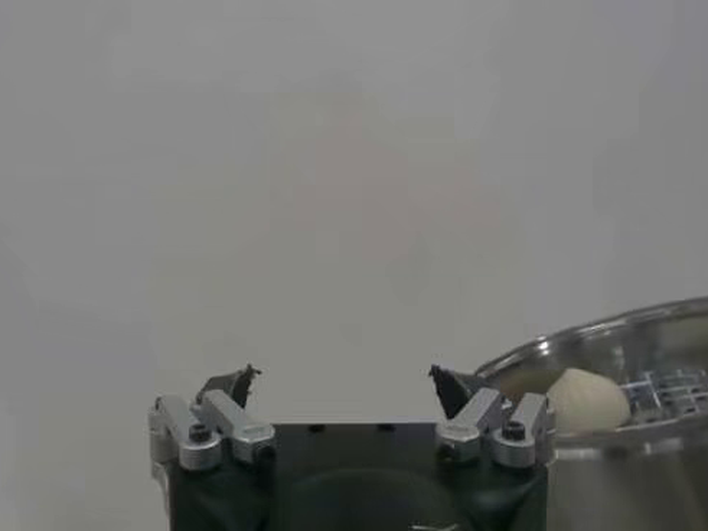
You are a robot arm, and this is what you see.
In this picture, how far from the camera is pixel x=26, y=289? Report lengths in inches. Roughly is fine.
Looks like 21 in.

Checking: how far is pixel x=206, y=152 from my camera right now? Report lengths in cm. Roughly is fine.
58 cm from the camera.

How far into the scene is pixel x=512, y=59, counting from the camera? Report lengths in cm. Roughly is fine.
Somewhere near 68 cm.

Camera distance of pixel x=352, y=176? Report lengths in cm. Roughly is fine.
The depth is 62 cm.

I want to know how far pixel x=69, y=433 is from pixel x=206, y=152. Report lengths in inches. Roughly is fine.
Just about 15 in.

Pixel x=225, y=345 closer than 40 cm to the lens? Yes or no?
No.

